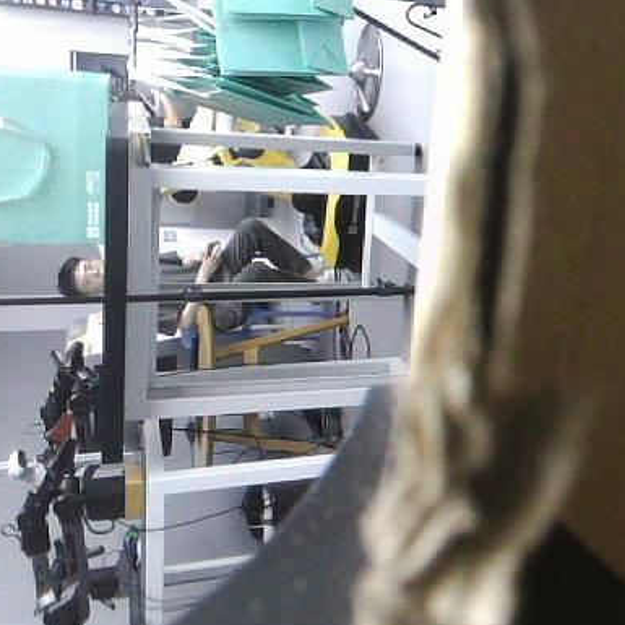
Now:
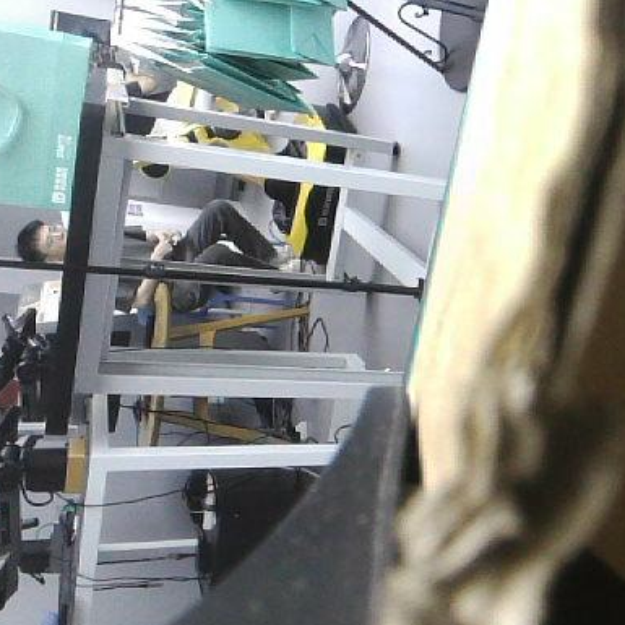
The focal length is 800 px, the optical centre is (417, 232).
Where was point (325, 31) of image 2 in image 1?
[336, 42]
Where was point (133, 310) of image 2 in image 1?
[178, 334]
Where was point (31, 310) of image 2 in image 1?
[78, 344]
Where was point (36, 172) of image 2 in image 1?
[69, 210]
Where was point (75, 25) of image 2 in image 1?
[93, 63]
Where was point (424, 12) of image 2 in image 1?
[432, 11]
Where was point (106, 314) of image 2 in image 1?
[149, 340]
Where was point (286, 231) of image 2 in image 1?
[318, 242]
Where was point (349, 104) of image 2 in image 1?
[367, 111]
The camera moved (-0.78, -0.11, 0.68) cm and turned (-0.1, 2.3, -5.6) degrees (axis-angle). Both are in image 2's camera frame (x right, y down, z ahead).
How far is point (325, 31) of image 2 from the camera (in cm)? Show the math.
Same point in image 1: (336, 42)
Lens distortion: small
Without the rotation = (336, 42) rotated by (0.1, -2.3, 5.6) degrees = (323, 31)
Disparity in x = 323 - 325 = -2 px, too small to triangulate
Estimated depth: about 192.5 cm
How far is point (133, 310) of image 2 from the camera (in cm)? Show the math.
Same point in image 1: (178, 334)
Lens distortion: small
Without the rotation = (178, 334) rotated by (0.1, -2.3, 5.6) degrees = (134, 308)
Disparity in y = 308 - 310 = -2 px, too small to triangulate
Estimated depth: about 321.6 cm
